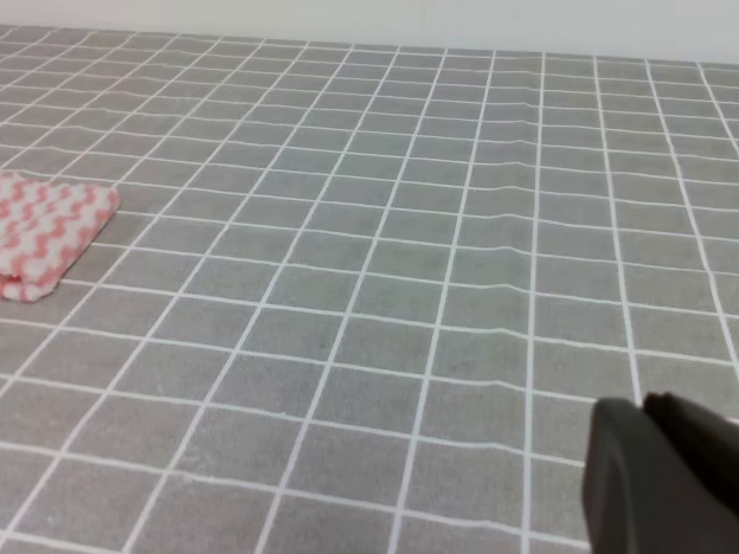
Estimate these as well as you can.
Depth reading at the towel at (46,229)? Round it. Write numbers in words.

Forty-two centimetres

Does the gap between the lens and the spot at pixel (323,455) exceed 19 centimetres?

Yes

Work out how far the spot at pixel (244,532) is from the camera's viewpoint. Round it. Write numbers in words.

Twenty-seven centimetres

